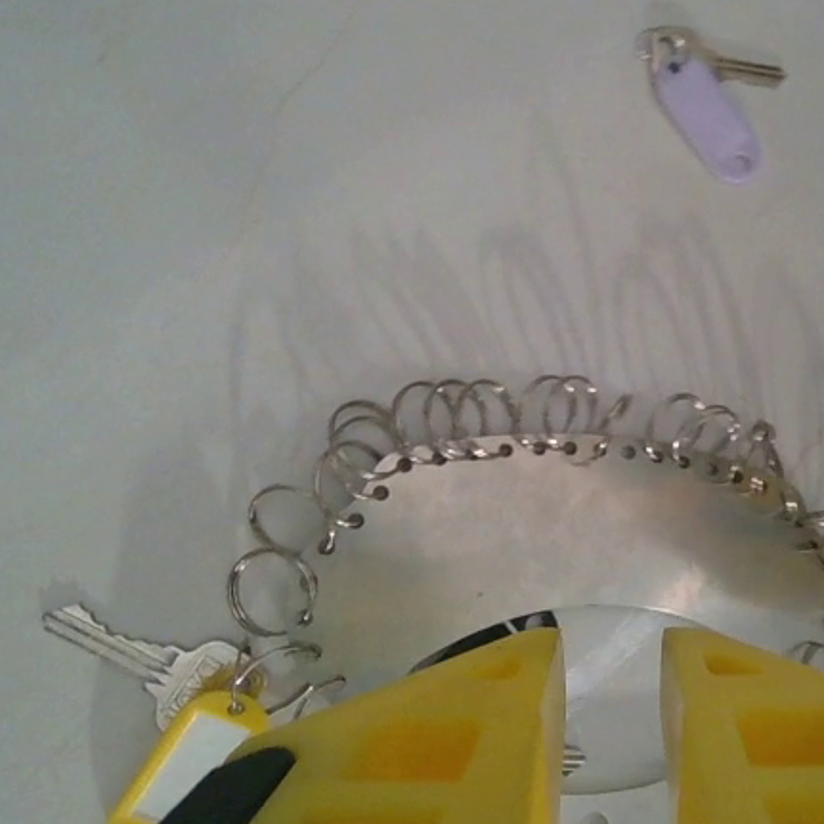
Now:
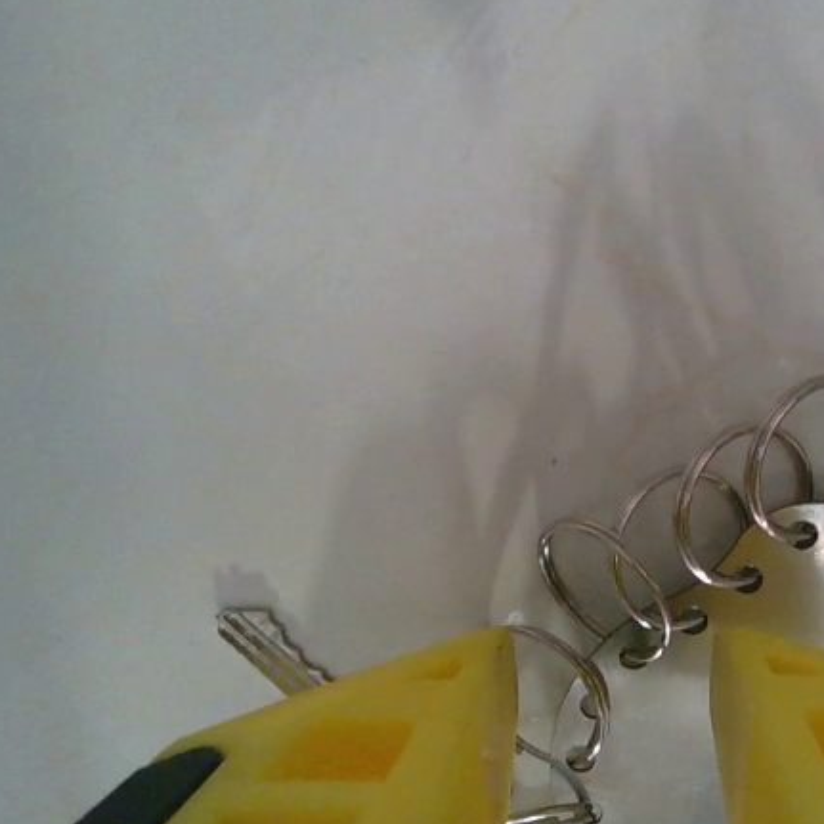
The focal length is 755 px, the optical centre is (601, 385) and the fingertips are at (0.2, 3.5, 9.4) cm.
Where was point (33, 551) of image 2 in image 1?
out of view
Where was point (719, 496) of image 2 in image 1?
[358, 451]
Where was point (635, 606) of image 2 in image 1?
[322, 523]
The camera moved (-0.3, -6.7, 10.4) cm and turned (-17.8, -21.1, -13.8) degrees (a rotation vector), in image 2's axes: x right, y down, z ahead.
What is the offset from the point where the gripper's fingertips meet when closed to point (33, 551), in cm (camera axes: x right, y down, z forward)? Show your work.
Match in image 1: out of view, so can't triangulate
Estimated depth: about 11.4 cm
Right of the camera: about -8.7 cm
Down from the camera: about 2.6 cm
Offset = (right, down, depth) - fingertips = (-8.7, 2.6, 11.4) - (0.2, 3.5, 9.4) = (-8.9, -0.9, 2.0) cm
Between the fingers? no
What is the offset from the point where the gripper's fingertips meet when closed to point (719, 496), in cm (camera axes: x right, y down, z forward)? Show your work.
Match in image 1: (358, 451)
Lens distortion: small
With the camera's turn undone = (358, 451) rotated by (17.8, 21.1, 13.8) degrees = (661, 189)
Shift in y = 189 - 496 = -307 px
Pixels from centre = 189 - 385 = -196 px
Depth = (focal length * move down - pixels from centre * move ahead) / shift = (755 * (-6.7) - (-196) * 10.4) / (-307) = (-5058.5 - (-2038.4)) / (-307) = -3020.1 / (-307) = 9.8 cm
Right of the camera = (x - centre x) * depth / focal length = (719 - 601) * 9.8 / 755 = 1.5 cm
Down from the camera = (y - centre y) * depth / focal length = (496 - 385) * 9.8 / 755 = 1.4 cm
Offset = (right, down, depth) - fingertips = (1.5, 1.4, 9.8) - (0.2, 3.5, 9.4) = (1.3, -2.1, 0.4) cm
Between the fingers? maybe
